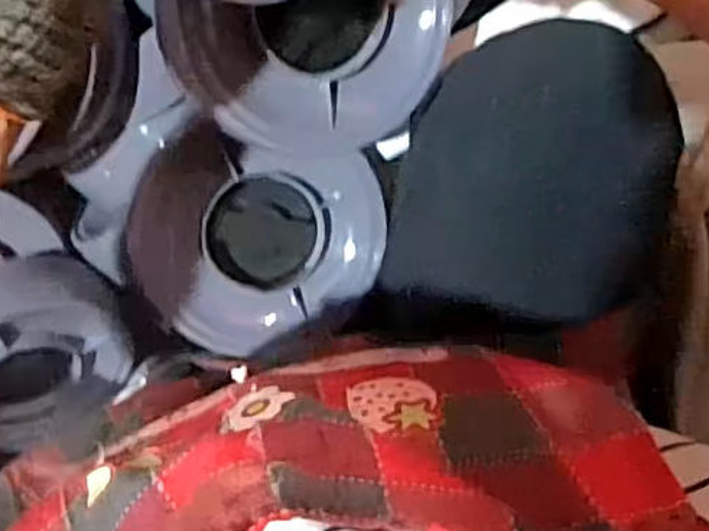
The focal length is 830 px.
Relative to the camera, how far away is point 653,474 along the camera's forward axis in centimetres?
26.2

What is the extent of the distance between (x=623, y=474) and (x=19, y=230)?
453 millimetres

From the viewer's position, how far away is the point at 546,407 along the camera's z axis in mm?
304

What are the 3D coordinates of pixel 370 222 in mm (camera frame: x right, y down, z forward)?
(10, -26, 511)

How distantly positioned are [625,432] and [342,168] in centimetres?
25.6

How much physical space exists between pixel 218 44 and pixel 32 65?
149mm

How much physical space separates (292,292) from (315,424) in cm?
25.3

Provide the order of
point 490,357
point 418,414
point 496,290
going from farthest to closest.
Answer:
point 496,290 > point 490,357 > point 418,414

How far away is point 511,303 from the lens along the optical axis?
40.1cm

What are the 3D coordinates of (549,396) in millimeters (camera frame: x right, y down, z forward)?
(73, 49, 311)

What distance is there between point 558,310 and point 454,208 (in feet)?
0.230

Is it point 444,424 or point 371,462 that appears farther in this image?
point 444,424

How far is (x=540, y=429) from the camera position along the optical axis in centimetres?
29.1

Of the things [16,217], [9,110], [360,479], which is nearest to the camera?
[360,479]

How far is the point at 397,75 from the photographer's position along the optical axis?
1.504 ft

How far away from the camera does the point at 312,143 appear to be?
480 millimetres

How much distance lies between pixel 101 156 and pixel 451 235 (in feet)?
0.816

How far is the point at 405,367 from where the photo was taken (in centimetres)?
33.0

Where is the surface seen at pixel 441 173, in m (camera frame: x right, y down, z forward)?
(0.043, -0.046, 0.415)

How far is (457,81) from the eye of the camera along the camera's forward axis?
1.386ft

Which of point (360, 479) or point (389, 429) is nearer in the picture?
point (360, 479)

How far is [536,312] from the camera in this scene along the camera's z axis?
39.7cm

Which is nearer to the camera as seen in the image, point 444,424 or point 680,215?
point 444,424
